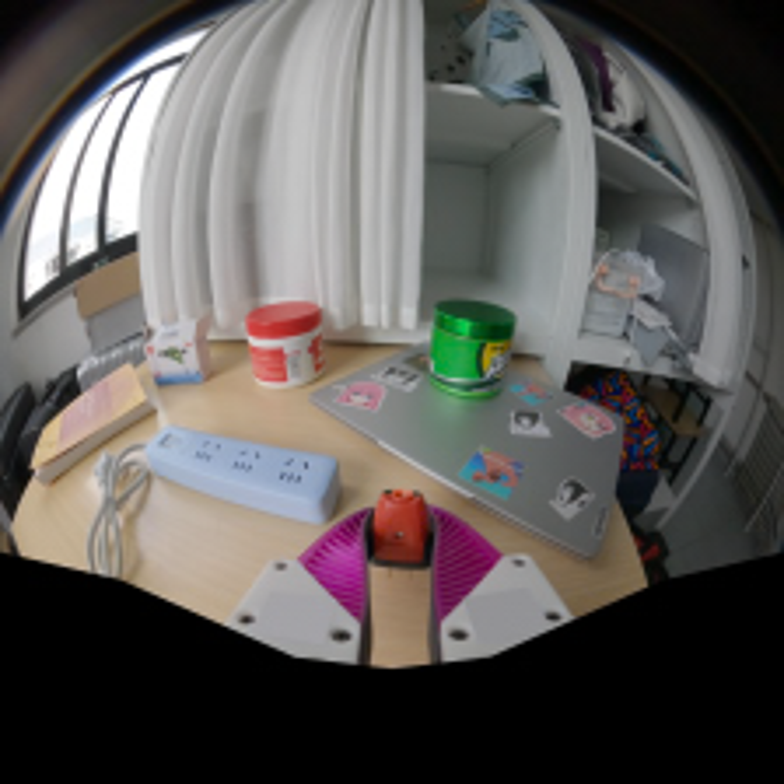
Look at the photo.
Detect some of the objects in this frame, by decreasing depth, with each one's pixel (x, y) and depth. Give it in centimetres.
1. colorful patterned bag: [638, 449]; 52.3 cm
2. cardboard box: [180, 355]; 34.8 cm
3. white jar red lid: [288, 320]; 32.5 cm
4. green jar: [470, 341]; 29.2 cm
5. silver laptop: [544, 460]; 23.9 cm
6. blue power strip: [271, 481]; 19.8 cm

